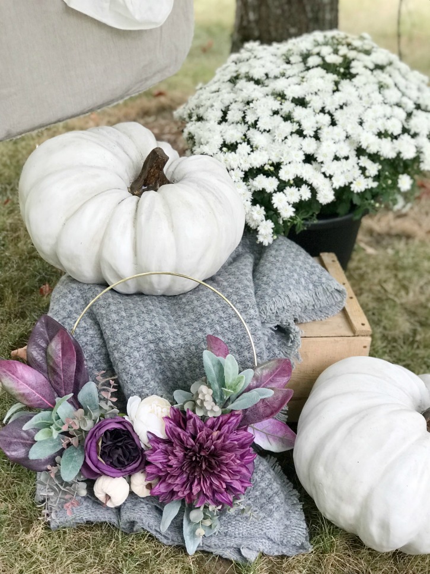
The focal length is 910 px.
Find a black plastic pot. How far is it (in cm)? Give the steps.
Position in the image: (330, 237)
Edges: (289, 238), (356, 235)
Span in the image = sqrt((356 - 289)**2 + (238 - 235)**2) = 67 px
True span ~ 14.0 cm
Distance from the camera = focal length * true span / span in the image = 910 * 14.0 / 67 = 190.1 cm
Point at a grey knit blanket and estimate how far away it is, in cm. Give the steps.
Position in the image: (176, 362)
Edges: (202, 548), (247, 234)
Span in the image = sqrt((247 - 202)**2 + (548 - 234)**2) = 317 px
True span ~ 52.9 cm
Distance from the camera = focal length * true span / span in the image = 910 * 52.9 / 317 = 151.9 cm
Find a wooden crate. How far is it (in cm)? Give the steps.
Position in the image: (328, 339)
Edges: (294, 421), (350, 285)
Span in the image = sqrt((350 - 294)**2 + (421 - 285)**2) = 147 px
True span ~ 26.5 cm
Distance from the camera = focal length * true span / span in the image = 910 * 26.5 / 147 = 164.0 cm
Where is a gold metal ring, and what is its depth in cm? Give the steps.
Position in the image: (174, 275)
Edges: (104, 289), (241, 316)
Span in the image = sqrt((241 - 104)**2 + (316 - 289)**2) = 140 px
True span ~ 22.4 cm
Distance from the camera = focal length * true span / span in the image = 910 * 22.4 / 140 = 145.6 cm
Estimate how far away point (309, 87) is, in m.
1.81
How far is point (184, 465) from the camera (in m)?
1.35
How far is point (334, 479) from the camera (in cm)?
139.6
